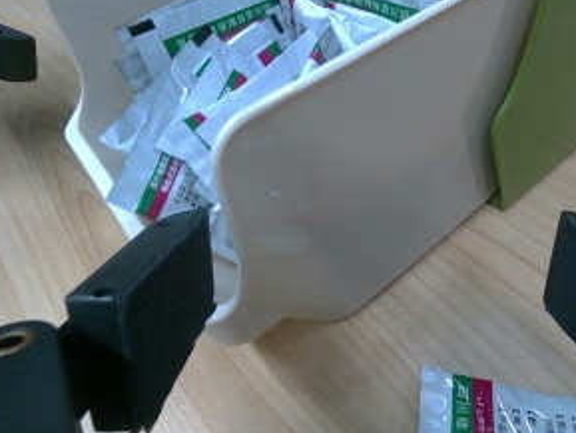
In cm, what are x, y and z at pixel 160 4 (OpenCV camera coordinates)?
(-5.2, -8.7, 18.4)

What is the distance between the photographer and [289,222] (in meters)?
0.11

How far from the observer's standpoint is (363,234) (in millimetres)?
140

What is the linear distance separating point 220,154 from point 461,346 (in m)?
0.12

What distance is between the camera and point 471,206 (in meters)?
0.18

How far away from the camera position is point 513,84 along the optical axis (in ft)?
0.42

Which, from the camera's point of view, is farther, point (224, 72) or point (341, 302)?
point (224, 72)

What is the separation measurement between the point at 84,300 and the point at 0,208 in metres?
0.23

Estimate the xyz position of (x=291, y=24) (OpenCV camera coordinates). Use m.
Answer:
(0.002, -0.088, 0.200)

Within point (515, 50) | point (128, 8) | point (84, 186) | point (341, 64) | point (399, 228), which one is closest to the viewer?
point (341, 64)

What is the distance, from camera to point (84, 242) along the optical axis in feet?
0.74

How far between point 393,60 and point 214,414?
13.4cm

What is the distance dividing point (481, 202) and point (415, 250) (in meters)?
0.04

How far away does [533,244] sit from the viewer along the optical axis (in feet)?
0.59

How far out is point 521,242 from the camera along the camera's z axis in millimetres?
183

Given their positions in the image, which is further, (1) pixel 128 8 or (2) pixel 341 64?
(1) pixel 128 8

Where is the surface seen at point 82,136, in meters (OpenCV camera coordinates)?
(-0.082, -0.032, 0.185)

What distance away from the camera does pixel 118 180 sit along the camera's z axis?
0.14m

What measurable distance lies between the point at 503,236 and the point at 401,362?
76 millimetres

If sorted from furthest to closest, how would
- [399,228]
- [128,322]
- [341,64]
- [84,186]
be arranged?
[84,186], [399,228], [341,64], [128,322]

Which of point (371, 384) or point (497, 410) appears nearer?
point (497, 410)

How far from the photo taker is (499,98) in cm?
14.1

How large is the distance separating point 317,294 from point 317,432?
0.05 meters
